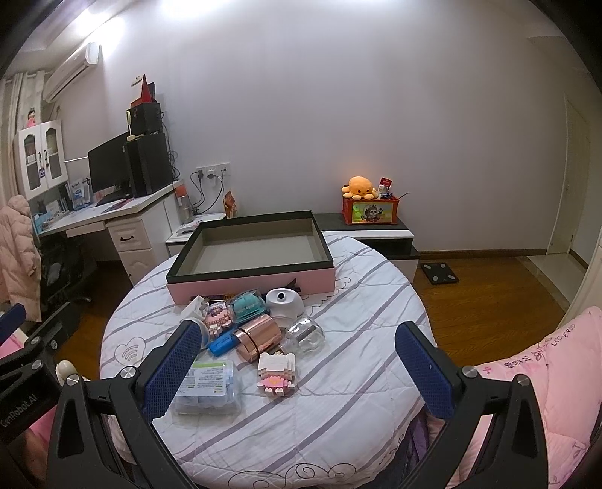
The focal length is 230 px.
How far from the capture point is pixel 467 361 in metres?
0.885

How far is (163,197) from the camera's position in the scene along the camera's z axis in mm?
1238

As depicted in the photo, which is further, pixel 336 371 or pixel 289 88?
pixel 289 88

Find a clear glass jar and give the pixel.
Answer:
(306, 335)

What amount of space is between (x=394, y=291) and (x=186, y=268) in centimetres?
39.2

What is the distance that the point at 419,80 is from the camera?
1.031 m

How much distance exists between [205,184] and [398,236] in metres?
1.280

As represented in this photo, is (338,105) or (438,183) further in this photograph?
(438,183)

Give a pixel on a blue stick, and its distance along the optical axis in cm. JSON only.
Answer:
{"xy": [223, 344], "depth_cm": 28.3}

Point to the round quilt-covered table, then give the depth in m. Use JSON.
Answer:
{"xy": [339, 414], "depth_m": 0.203}

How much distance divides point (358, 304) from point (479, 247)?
204.4cm

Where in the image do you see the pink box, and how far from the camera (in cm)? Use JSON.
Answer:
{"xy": [251, 284], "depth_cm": 36.2}

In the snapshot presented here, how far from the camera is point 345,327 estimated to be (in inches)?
12.36

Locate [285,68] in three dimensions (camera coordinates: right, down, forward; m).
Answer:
(-0.070, -1.163, 1.068)

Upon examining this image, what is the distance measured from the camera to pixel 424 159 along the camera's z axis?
1325mm

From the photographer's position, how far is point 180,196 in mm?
1369

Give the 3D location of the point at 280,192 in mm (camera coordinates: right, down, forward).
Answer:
(-106, -437, 1493)

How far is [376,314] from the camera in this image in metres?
0.328

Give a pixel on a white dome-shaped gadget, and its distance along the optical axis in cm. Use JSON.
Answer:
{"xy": [285, 301], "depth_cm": 30.8}

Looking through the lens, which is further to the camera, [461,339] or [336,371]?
[461,339]

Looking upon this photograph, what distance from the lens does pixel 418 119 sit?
1.182 meters

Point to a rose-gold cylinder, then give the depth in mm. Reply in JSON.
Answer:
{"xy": [258, 337], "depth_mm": 269}

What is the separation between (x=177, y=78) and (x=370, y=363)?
180.2cm
